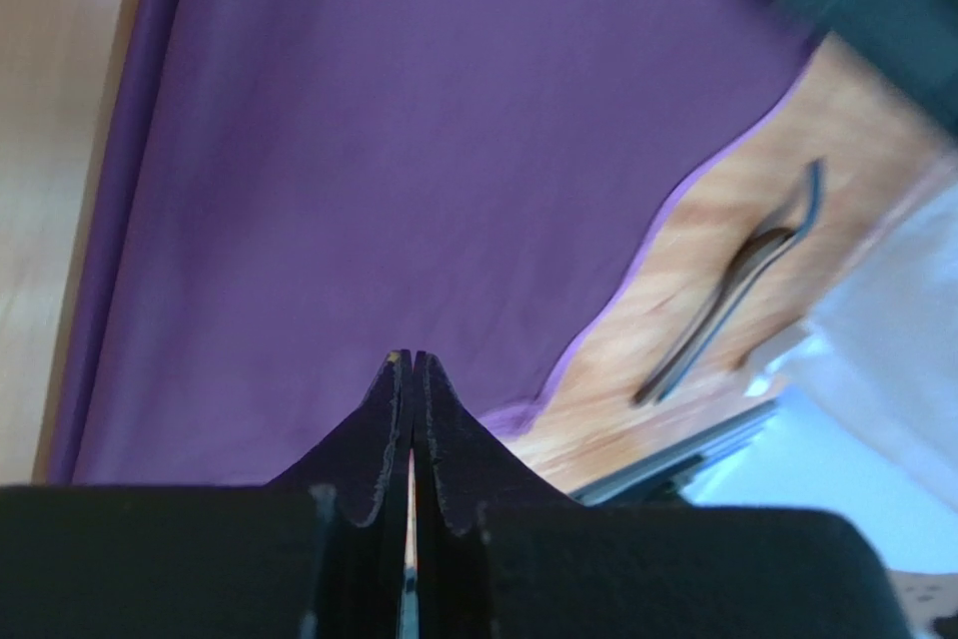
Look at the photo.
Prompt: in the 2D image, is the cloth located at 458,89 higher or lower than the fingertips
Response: Higher.

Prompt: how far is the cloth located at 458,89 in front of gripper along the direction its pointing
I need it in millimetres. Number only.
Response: 82

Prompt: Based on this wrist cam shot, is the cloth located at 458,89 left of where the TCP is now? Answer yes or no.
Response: No.

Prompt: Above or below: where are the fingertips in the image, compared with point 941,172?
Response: Below.

